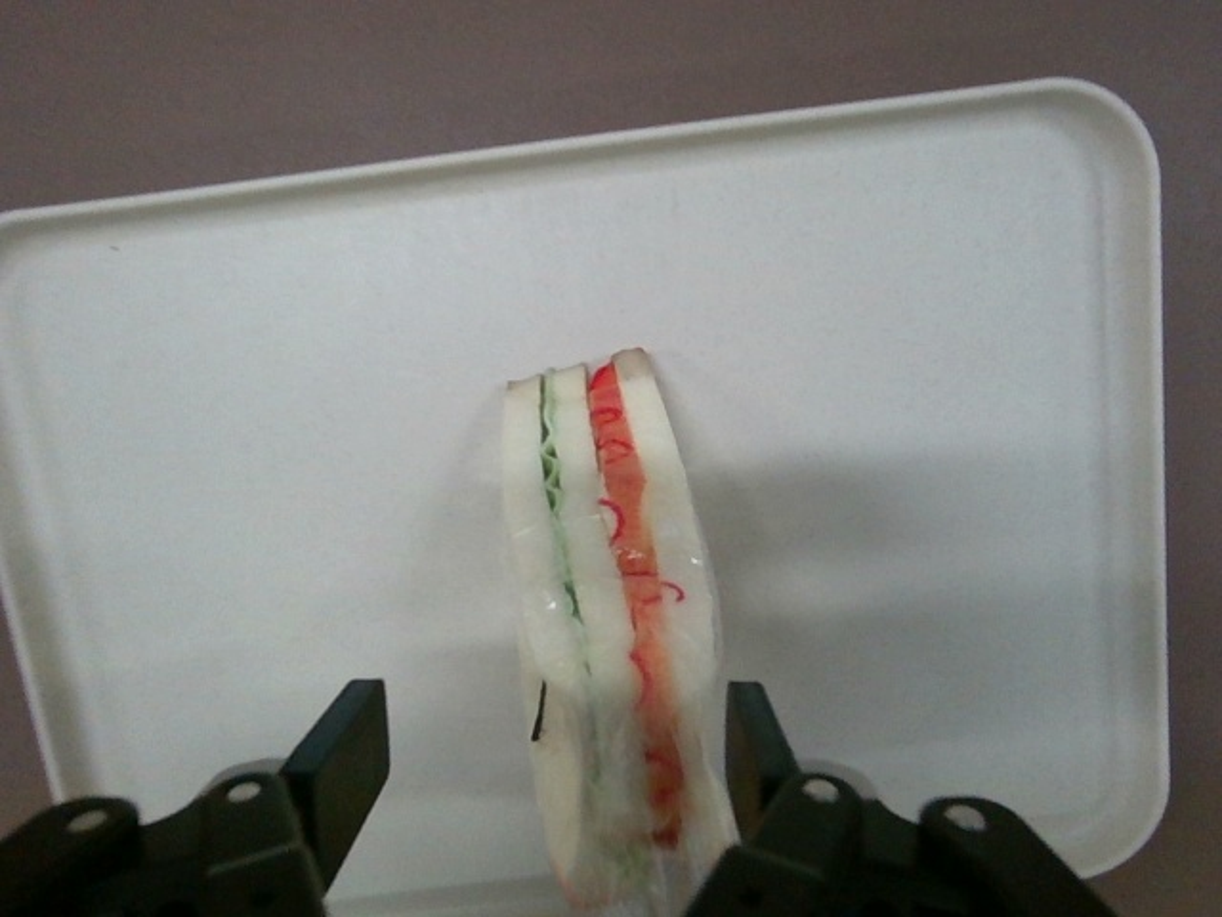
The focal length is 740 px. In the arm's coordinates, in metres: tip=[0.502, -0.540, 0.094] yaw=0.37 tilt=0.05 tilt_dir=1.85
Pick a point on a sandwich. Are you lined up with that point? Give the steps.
Sandwich: at (608, 631)
Spot straight below the gripper: (564, 685)
Offset right in the picture ≈ 0.010 m
Offset up in the picture ≈ 0.011 m
Picture right, in the arm's axes = (cos(yaw), sin(yaw)) = (cos(0.37), sin(0.37)) = (0.932, 0.362)
Picture up, in the arm's axes = (-sin(yaw), cos(yaw)) = (-0.362, 0.932)
Move = offset right × picture right + offset up × picture up = 0.010 × (0.932, 0.362) + 0.011 × (-0.362, 0.932) = (0.005, 0.014) m
Goal = tip + move = (0.502, -0.540) + (0.005, 0.014) = (0.507, -0.526) m
Length of the move = √(0.005² + 0.014²) = 0.015 m
Lined up (within 0.02 m)? 0.015 < 0.02, so yes
